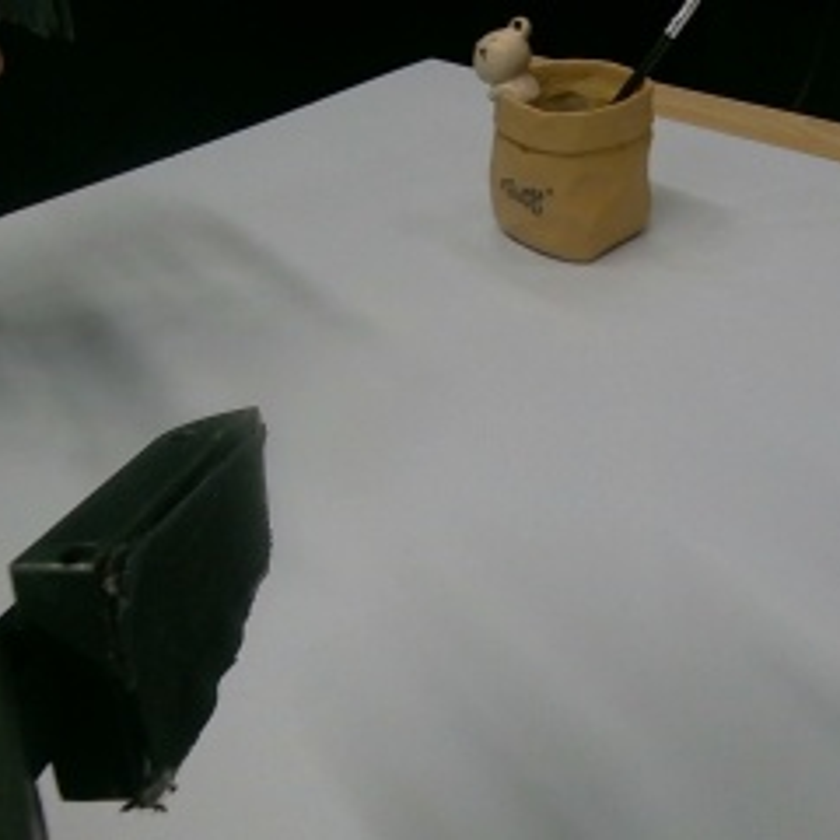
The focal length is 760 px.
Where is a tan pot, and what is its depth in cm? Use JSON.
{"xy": [572, 155], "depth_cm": 34.7}
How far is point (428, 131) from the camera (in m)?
0.55
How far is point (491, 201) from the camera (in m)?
0.41
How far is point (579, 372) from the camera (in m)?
0.32
